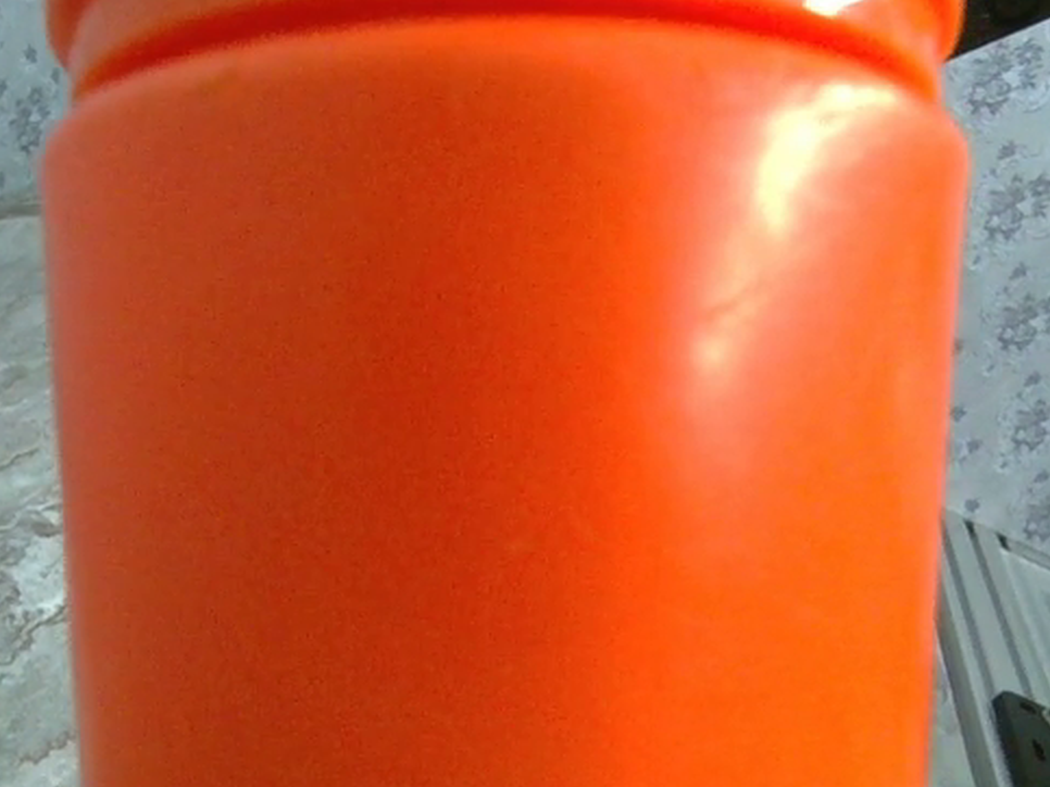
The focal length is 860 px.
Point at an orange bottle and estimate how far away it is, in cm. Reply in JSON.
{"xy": [503, 301], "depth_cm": 4.3}
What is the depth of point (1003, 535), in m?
0.705
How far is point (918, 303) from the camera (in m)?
0.050
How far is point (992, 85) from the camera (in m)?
0.542
